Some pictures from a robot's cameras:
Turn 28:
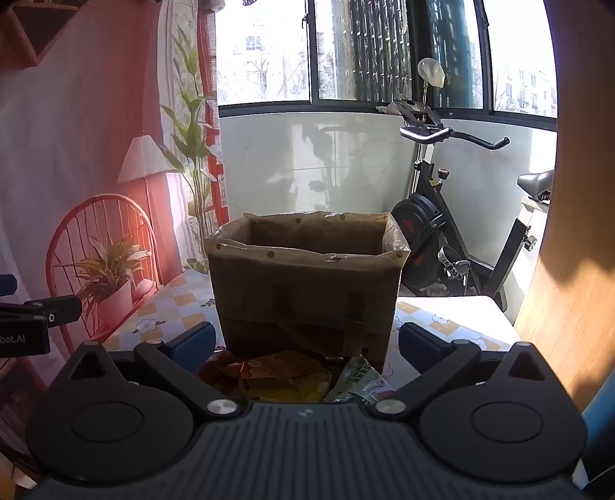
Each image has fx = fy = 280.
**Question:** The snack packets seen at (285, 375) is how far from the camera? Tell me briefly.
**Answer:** Approximately 0.36 m.

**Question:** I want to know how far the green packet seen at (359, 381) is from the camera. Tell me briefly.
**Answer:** It's 0.33 m away.

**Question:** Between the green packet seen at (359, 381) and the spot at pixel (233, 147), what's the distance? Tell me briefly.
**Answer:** Roughly 1.26 m in a straight line.

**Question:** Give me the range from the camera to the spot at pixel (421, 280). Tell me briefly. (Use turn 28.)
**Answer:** Depth: 1.39 m.

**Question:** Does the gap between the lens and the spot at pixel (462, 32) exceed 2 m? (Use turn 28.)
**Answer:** No

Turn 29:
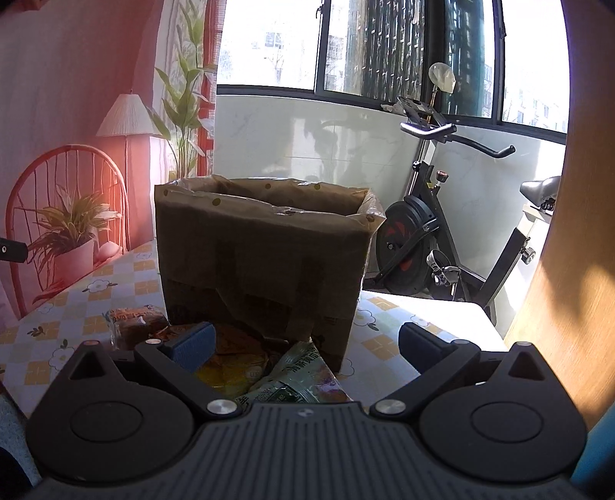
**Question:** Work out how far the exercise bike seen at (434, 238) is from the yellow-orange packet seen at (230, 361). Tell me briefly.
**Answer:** My estimate is 1.09 m.

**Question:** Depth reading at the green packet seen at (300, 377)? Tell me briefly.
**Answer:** 0.25 m or so.

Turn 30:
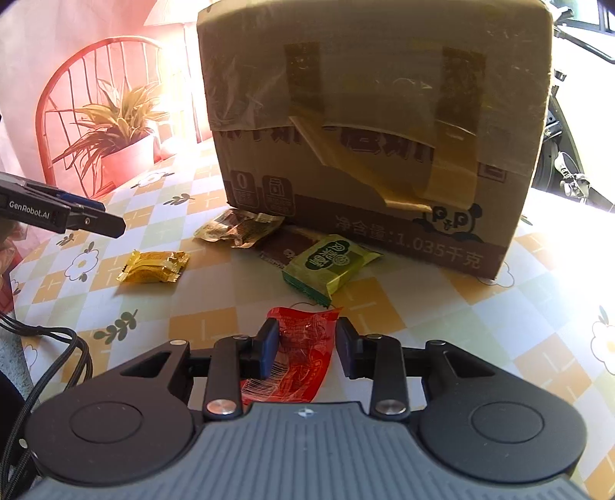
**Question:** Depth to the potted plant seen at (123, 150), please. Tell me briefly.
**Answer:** The depth is 0.49 m.

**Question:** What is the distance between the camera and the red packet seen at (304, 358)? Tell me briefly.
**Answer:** Around 0.14 m.

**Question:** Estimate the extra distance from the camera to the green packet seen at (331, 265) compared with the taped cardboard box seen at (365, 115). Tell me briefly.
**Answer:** Close to 0.03 m.

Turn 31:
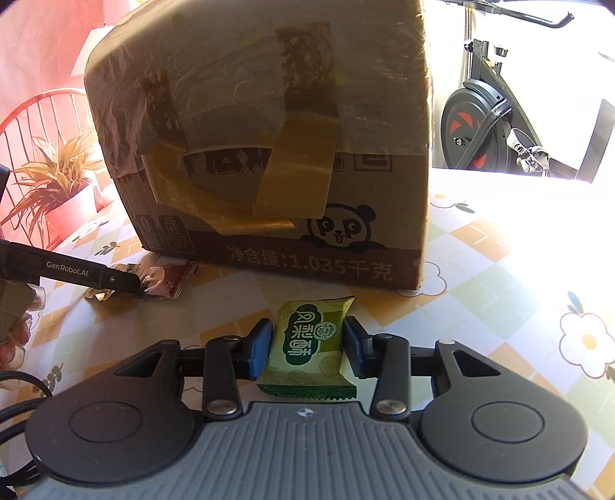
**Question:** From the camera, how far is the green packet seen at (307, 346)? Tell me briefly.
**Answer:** Roughly 0.12 m from the viewpoint.

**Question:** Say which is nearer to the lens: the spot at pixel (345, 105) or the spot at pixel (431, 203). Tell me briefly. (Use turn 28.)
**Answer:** It's the spot at pixel (431, 203).

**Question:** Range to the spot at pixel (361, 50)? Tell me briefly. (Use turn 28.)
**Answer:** About 1.45 m from the camera.

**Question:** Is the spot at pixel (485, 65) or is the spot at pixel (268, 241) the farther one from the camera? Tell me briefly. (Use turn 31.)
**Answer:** The spot at pixel (485, 65) is more distant.

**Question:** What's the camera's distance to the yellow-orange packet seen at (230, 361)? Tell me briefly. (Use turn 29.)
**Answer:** Roughly 0.29 m.

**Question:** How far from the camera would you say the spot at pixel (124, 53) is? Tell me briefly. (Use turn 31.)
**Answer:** The spot at pixel (124, 53) sits about 0.14 m away.

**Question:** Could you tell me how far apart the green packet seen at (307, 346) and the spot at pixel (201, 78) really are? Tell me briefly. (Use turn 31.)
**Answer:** Approximately 0.16 m.

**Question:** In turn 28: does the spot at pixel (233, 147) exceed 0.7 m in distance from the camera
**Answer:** Yes

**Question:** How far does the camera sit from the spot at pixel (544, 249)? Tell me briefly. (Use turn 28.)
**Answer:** 0.46 m from the camera.

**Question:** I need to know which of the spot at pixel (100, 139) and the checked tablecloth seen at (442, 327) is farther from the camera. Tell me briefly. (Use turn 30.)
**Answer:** It would be the spot at pixel (100, 139).

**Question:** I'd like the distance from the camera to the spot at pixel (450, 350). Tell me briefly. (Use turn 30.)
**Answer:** Looks like 0.08 m.

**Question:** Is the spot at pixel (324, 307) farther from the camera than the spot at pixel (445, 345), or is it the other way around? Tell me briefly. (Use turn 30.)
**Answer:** The spot at pixel (324, 307) is farther.

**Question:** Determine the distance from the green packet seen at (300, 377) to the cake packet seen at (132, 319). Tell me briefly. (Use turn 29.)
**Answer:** Straight line: 0.27 m.

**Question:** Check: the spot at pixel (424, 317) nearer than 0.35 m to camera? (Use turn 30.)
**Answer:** Yes

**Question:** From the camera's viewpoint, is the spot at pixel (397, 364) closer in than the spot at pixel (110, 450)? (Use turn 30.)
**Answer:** No

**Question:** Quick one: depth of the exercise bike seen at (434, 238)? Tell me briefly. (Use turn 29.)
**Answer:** Depth: 1.15 m.

